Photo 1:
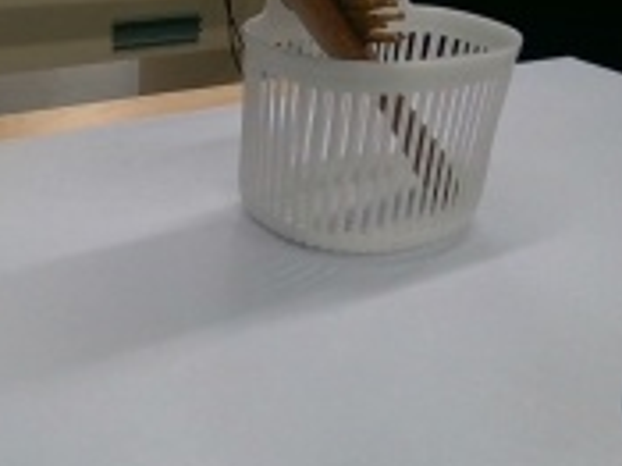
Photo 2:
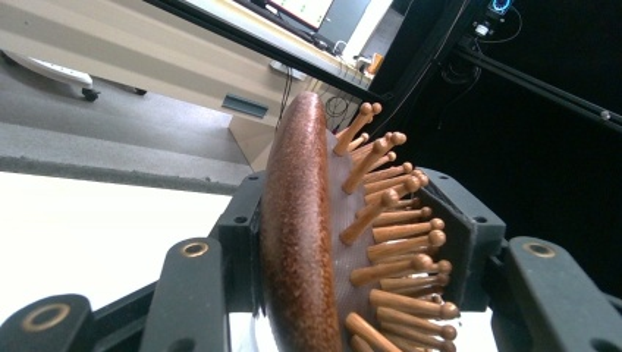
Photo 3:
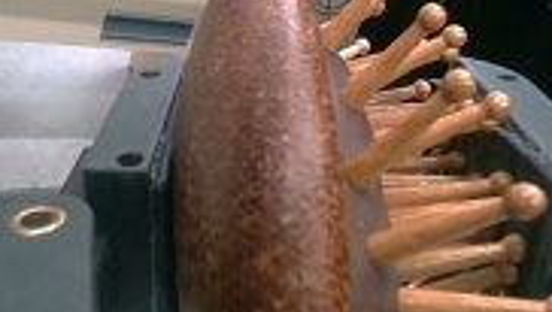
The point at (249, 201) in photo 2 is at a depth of 89 millimetres.
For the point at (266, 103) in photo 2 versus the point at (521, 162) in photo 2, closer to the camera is the point at (521, 162) in photo 2.
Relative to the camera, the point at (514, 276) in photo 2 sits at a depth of 65 millimetres.
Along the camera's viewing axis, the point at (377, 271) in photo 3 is 84 millimetres out.
